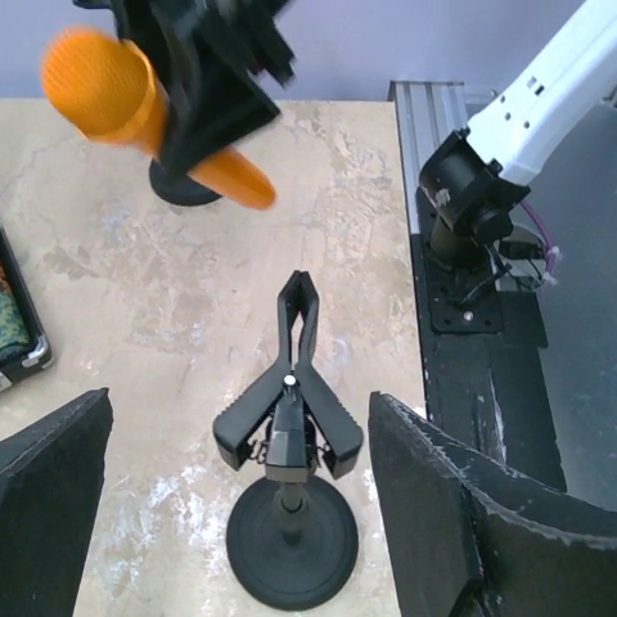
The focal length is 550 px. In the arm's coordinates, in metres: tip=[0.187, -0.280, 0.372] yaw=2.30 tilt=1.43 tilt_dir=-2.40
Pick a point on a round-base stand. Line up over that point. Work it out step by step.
Round-base stand: at (292, 575)
Going straight down, the gripper lands at: (282, 583)
Gap right in the image ≈ 0.008 m
Gap up in the image ≈ 0.006 m
Image right, in the arm's axes = (cos(yaw), sin(yaw)) = (cos(2.30), sin(2.30)) = (-0.666, 0.746)
Image up, in the arm's axes = (-sin(yaw), cos(yaw)) = (-0.746, -0.666)
Move = gap right * image right + gap up * image up = 0.008 * (-0.666, 0.746) + 0.006 * (-0.746, -0.666) = (-0.010, 0.002) m
New position = tip + move = (0.187, -0.280) + (-0.010, 0.002) = (0.177, -0.278) m
Length of the move = sqrt((-0.010)^2 + 0.002^2) = 0.010 m
Already lined up (within 0.02 m)? 0.010 < 0.02, so yes
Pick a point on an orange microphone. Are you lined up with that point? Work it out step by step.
Orange microphone: at (102, 90)
Going straight down, the gripper lands at: (282, 583)
Gap right in the image ≈ -0.068 m
Gap up in the image ≈ 0.158 m
Image right, in the arm's axes = (cos(yaw), sin(yaw)) = (cos(2.30), sin(2.30)) = (-0.666, 0.746)
Image up, in the arm's axes = (-sin(yaw), cos(yaw)) = (-0.746, -0.666)
Move = gap right * image right + gap up * image up = -0.068 * (-0.666, 0.746) + 0.158 * (-0.746, -0.666) = (-0.073, -0.156) m
New position = tip + move = (0.187, -0.280) + (-0.073, -0.156) = (0.114, -0.436) m
Length of the move = sqrt((-0.073)^2 + (-0.156)^2) = 0.172 m
Lined up (within 0.02 m)? 0.172 >= 0.02, so no
